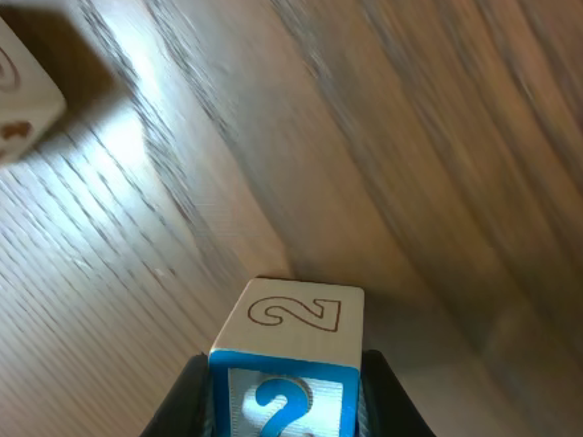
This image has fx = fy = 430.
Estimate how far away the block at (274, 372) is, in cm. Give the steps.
Physical span ≈ 2.7 cm
Opposite edges: (211, 368), (358, 379)
Span in pixels = √((358 - 211)² + (379 - 368)²) = 147 px
Distance from the camera = focal length · physical span / span in pixels = 430 · 2.7 / 147 = 7.9 cm
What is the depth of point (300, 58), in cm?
9.0
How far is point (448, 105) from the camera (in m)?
0.09
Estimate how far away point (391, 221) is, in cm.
9.8
